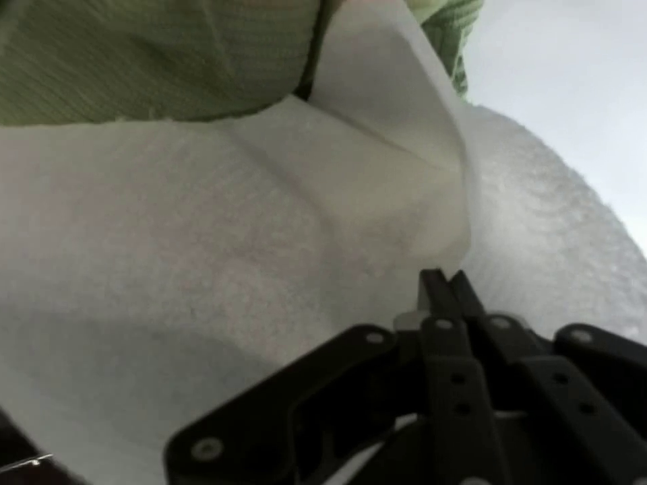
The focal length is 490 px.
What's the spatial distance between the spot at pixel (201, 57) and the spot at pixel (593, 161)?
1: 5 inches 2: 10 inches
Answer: 2
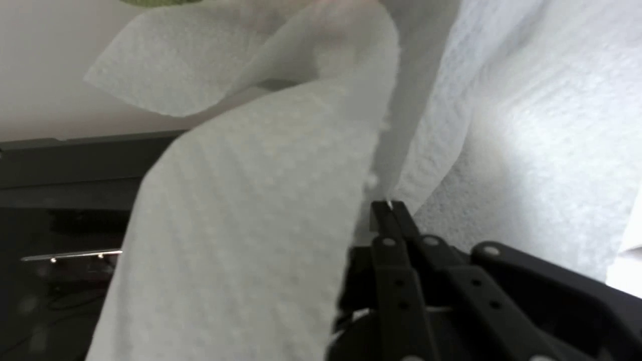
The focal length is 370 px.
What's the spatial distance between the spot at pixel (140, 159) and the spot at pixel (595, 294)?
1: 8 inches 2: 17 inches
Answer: 1
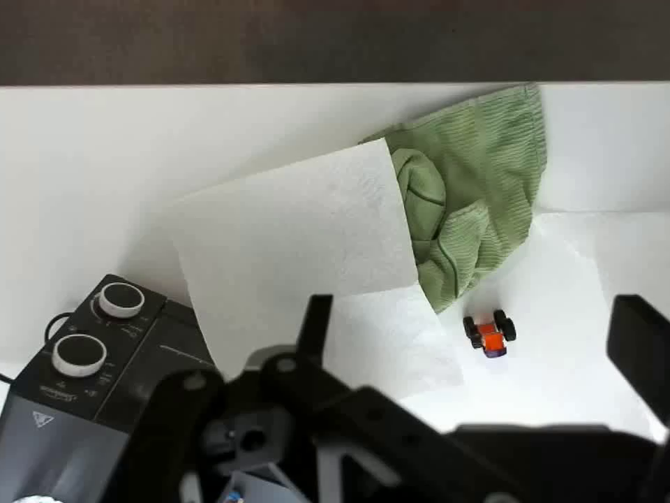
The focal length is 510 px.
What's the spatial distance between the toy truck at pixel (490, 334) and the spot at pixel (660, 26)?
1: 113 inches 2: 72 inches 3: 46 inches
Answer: 3
